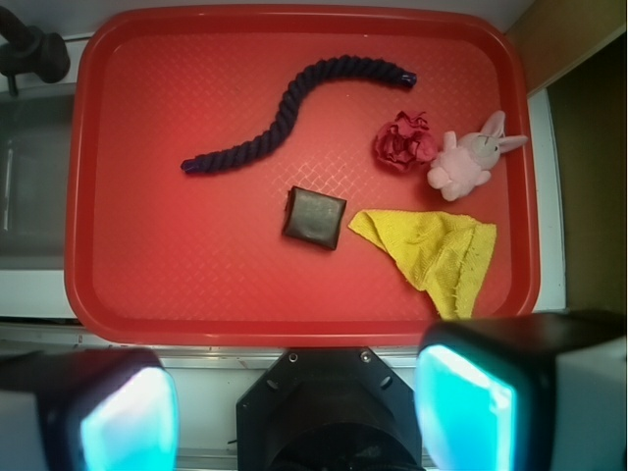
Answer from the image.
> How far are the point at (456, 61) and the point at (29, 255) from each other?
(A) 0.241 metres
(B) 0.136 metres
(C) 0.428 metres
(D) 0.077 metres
(C)
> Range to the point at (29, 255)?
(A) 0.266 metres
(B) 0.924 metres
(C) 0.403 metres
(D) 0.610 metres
(A)
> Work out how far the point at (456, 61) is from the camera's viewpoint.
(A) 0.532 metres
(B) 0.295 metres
(B)
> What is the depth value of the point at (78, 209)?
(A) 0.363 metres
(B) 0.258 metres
(B)
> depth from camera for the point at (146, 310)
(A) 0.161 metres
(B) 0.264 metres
(B)
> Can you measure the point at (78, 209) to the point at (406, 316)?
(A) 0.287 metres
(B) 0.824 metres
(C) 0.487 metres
(A)
